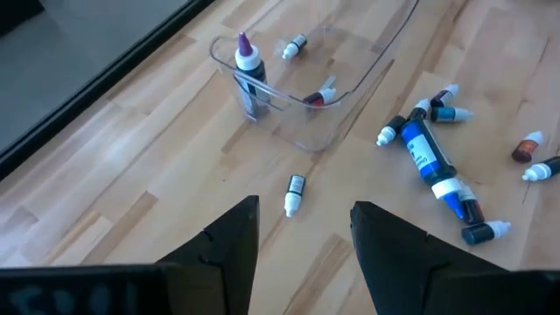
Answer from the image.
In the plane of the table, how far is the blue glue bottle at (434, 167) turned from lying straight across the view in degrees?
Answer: 75°
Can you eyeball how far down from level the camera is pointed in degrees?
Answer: 60°
